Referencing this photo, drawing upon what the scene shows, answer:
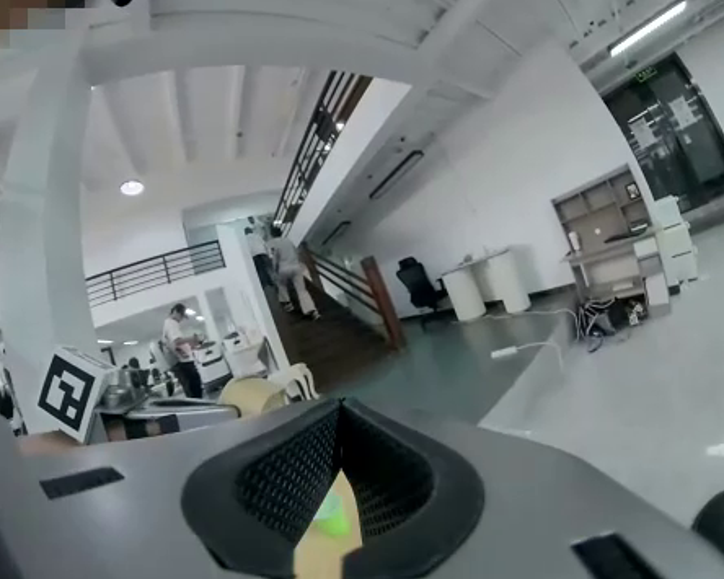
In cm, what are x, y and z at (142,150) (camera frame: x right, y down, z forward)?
(-571.8, -356.5, 447.3)

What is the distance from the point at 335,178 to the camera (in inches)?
130.89

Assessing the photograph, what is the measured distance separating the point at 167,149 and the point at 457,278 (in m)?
7.666

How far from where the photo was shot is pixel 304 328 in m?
3.609

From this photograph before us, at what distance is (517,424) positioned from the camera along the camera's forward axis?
132.9 cm

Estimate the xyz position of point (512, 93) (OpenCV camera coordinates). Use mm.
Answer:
(1822, -2273, 2166)

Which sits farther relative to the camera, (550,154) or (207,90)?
(207,90)

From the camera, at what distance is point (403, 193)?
4.132 metres

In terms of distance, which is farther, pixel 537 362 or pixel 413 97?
pixel 413 97

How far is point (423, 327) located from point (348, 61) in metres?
3.794

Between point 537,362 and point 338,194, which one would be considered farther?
point 338,194

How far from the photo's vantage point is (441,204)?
3629 millimetres

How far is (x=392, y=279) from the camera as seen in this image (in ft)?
17.063

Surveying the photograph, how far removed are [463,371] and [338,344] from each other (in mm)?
1953

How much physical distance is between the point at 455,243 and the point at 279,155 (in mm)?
6279

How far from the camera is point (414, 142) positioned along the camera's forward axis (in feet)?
10.752

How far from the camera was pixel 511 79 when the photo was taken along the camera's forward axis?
2092 mm
